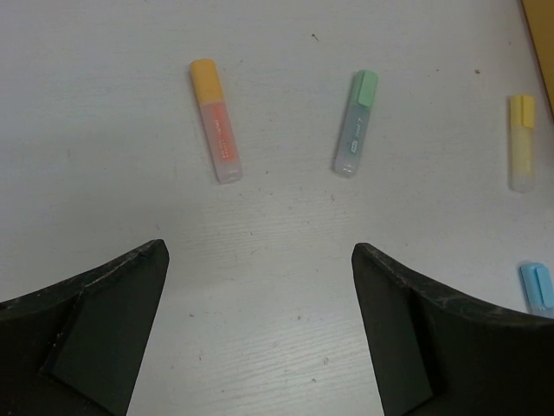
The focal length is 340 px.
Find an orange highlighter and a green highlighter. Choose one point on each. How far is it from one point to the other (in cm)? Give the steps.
Orange highlighter: at (206, 82), depth ≈ 31.1 cm
Green highlighter: at (362, 95), depth ≈ 34.5 cm
Difference across the image ≈ 15.2 cm
Depth difference = 34.5 - 31.1 = 3.4 cm
Distance = √(difference across the image² + depth difference²) = √(15.2² + 3.4²) = 15.6 cm
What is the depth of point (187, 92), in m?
0.32
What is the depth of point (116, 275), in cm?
10.3
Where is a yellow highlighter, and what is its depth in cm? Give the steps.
Position in the image: (522, 104)
Edges: (522, 94), (522, 192)
Apparent span = 192 - 94 = 98 px
True span ≈ 11.5 cm
Distance from the camera = focal length · true span / apparent span = 340 · 11.5 / 98 = 39.9 cm
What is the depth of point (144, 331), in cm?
12.6
